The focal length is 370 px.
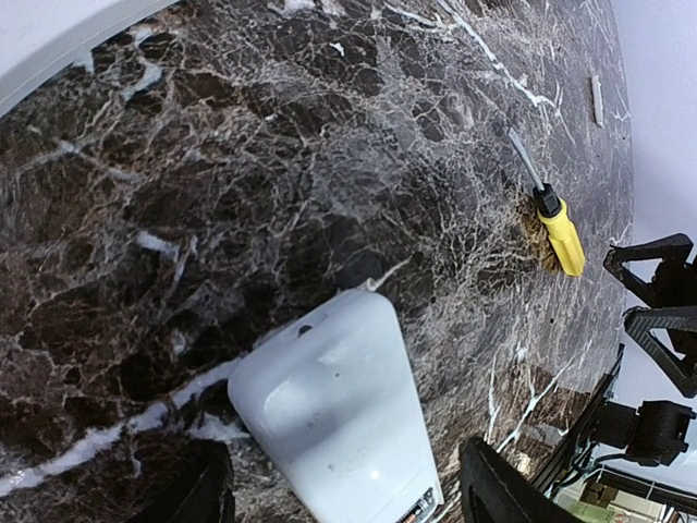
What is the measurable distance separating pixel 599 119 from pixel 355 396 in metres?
0.36

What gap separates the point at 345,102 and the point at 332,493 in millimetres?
123

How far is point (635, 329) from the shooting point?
172 mm

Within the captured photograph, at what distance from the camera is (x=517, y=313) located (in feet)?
0.66

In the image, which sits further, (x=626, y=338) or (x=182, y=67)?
(x=626, y=338)

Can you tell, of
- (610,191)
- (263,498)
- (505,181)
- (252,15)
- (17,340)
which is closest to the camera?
(17,340)

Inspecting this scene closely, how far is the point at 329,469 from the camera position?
9.9cm

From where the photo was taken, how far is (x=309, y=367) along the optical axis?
3.59 inches

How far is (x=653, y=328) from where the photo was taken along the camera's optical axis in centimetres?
16.6

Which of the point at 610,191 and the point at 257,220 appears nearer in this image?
the point at 257,220

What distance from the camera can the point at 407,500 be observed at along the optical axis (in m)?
0.13

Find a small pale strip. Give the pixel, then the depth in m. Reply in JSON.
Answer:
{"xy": [597, 100], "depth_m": 0.285}

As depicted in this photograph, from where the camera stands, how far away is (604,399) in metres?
0.42

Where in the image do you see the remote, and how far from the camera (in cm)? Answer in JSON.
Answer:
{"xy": [338, 414], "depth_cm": 9.8}

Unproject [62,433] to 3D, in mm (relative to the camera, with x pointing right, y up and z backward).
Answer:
(-70, -43, -69)

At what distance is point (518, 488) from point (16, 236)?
121 mm

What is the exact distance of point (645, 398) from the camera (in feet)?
1.73

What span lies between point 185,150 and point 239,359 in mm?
57

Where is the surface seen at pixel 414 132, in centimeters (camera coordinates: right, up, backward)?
(2.8, 4.8, -13.1)
